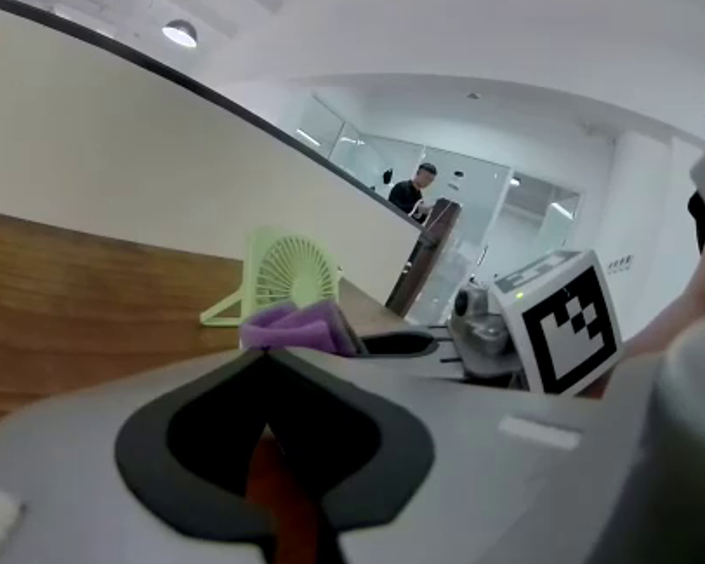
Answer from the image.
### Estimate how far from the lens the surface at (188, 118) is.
27.8 cm

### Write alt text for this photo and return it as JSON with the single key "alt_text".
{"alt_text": "Wide-angle view from a gripper over a desk with a small fan and a device bearing a black-and-white marker, in a glass-walled office"}

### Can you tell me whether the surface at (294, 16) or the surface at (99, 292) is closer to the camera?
The surface at (99, 292)

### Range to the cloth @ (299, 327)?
18.0 cm

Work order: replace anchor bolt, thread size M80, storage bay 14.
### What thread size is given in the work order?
The thread size given is M80.

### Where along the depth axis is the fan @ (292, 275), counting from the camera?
24.7 cm

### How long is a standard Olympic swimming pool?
50 metres

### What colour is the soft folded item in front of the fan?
The soft folded item is purple.

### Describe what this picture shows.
A gripper's-eye view shows a work surface with a small desk fan, a folded piece of soft material and a device carrying a square printed marker, with a person in the background of a bright office.

